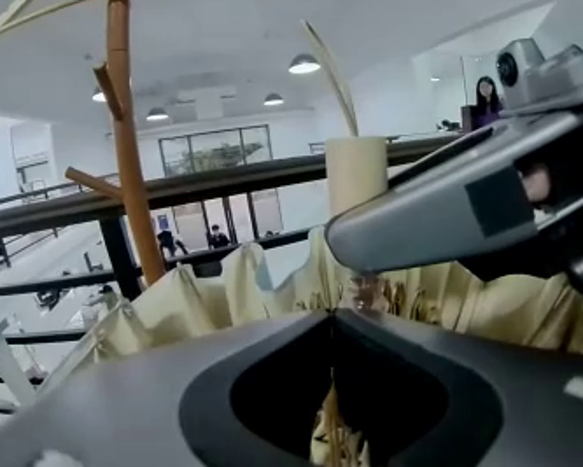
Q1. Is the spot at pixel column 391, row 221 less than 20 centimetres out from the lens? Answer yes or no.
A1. yes

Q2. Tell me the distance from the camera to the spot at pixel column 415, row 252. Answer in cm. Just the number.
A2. 8.4

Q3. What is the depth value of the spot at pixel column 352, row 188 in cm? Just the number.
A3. 10.7

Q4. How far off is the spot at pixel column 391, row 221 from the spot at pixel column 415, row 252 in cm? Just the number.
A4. 1.4

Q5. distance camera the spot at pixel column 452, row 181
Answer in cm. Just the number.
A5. 6.9

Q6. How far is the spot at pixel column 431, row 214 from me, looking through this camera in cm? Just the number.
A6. 7.7

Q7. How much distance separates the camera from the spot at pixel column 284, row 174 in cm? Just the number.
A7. 68.1

